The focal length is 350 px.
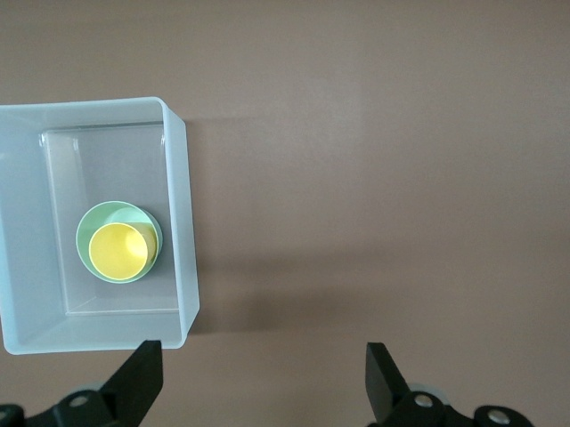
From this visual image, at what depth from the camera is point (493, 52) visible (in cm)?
48.3

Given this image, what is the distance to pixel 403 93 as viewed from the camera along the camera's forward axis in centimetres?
49.5

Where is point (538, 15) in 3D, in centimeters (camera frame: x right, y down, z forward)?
(34.7, -28.0, 47.6)

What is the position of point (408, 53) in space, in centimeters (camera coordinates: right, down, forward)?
(17.1, -23.3, 48.7)

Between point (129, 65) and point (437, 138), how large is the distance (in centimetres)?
46.2

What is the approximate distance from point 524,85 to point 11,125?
2.343 feet

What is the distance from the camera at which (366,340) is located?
0.547m

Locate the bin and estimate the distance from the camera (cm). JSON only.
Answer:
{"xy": [178, 222], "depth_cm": 44.8}

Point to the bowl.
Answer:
(96,224)

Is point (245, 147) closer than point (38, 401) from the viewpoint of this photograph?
Yes

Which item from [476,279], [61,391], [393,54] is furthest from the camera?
[61,391]

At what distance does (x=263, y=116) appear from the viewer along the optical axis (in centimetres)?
50.5

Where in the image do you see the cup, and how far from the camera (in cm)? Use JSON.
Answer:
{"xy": [118, 249], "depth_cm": 48.0}

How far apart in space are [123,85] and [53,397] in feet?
1.707

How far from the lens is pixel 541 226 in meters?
0.517

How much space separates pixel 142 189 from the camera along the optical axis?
525 mm

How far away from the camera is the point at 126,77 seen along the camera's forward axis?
50.2 centimetres

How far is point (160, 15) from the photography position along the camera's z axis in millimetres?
489

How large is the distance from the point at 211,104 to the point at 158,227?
0.659ft

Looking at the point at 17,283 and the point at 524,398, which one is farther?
the point at 524,398
